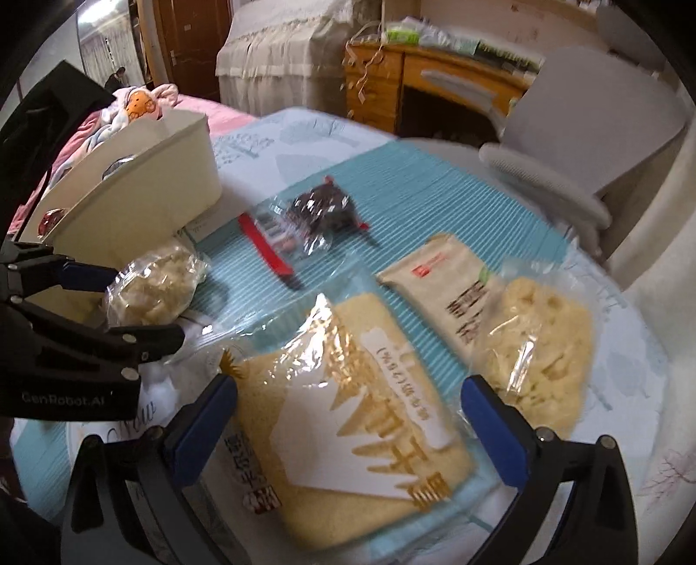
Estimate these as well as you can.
From the viewpoint of this photo, the spot at pixel column 356, row 397 is 4.2 inches away.
Out of the spot at pixel column 257, row 430 and the spot at pixel column 329, row 81, closest to the camera is the spot at pixel column 257, row 430.
In camera coordinates, the spot at pixel column 353, row 317 has a depth of 5.0 inches.
The depth of the spot at pixel column 440, row 402 is 4.3 inches.
The depth at the spot at pixel column 514, row 184 is 8.6 inches.
Looking through the camera, the spot at pixel column 433, row 88 is about 27.6 inches away.
